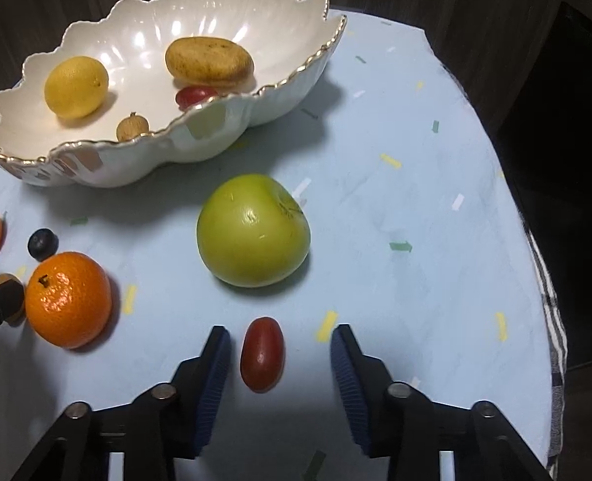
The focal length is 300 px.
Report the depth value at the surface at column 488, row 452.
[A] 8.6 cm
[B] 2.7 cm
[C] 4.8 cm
C
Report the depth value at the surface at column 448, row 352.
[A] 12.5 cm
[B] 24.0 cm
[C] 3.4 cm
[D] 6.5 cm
A
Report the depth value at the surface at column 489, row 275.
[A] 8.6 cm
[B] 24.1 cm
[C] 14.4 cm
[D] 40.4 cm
C
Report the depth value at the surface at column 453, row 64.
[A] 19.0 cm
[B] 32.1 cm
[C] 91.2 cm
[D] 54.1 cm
D
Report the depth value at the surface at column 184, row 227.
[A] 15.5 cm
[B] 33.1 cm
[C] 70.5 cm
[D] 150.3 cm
A
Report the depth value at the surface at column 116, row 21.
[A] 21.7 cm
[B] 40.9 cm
A
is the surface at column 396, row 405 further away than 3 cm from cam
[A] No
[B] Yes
B
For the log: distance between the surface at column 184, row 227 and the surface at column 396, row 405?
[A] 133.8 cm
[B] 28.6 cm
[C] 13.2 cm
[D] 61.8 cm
C
